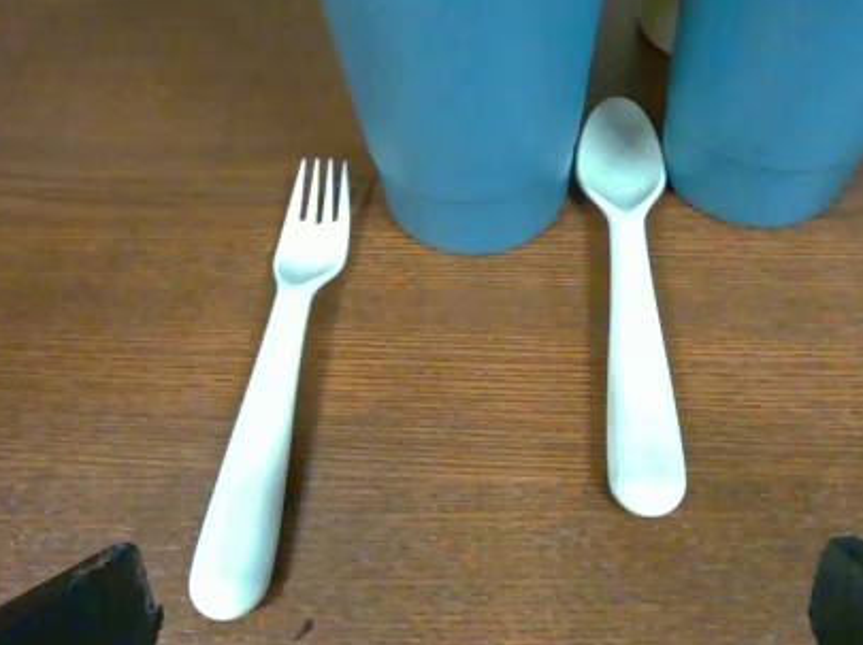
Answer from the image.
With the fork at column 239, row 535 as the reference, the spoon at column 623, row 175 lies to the right in the picture.
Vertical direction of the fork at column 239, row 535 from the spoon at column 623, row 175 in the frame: down
